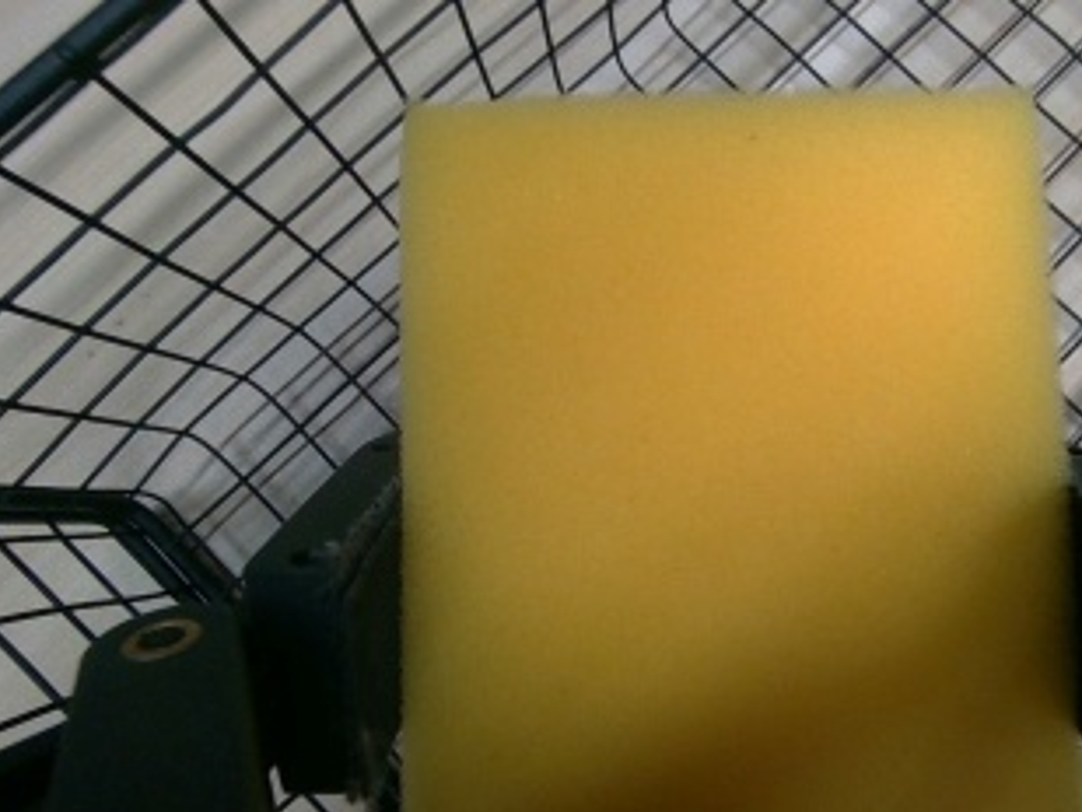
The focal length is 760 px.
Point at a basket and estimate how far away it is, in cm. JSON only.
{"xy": [155, 257], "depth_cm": 9.6}
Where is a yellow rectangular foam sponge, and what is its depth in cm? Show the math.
Position in the image: (737, 645)
Opposite edges: (404, 465), (1062, 465)
Span in pixels = 1062 - 404 = 658 px
Physical span ≈ 6.8 cm
Distance = focal length * physical span / span in pixels = 760 * 6.8 / 658 = 7.9 cm
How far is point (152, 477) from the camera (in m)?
0.138
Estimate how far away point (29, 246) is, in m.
0.144
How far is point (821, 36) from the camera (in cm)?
15.0
